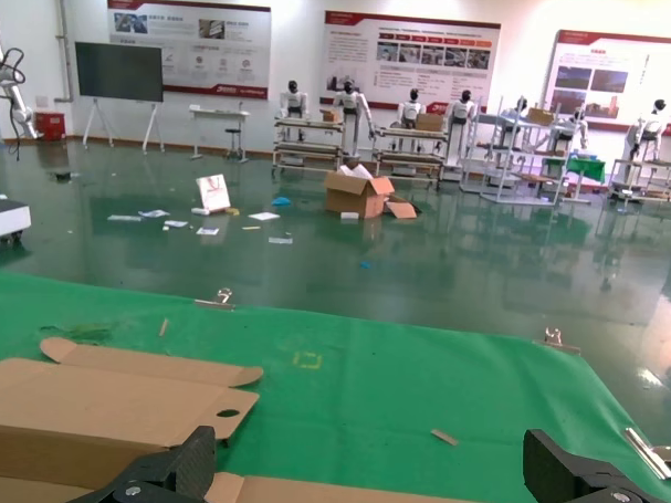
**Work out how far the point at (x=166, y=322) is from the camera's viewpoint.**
Looks like 0.71 m.

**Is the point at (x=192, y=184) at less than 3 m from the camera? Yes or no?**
No.

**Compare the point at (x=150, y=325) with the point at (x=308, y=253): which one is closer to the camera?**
The point at (x=150, y=325).

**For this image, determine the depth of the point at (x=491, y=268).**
I'd estimate 3.42 m.

